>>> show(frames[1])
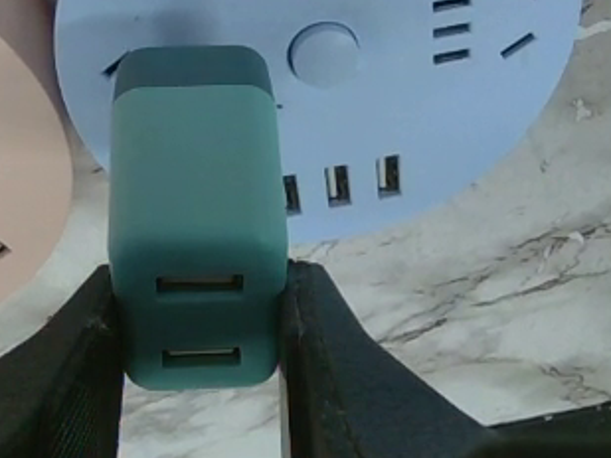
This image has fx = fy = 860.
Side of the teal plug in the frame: left.
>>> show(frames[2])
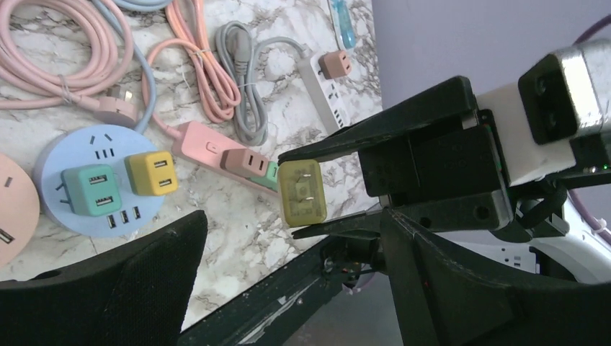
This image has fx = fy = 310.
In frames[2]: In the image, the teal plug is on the left.
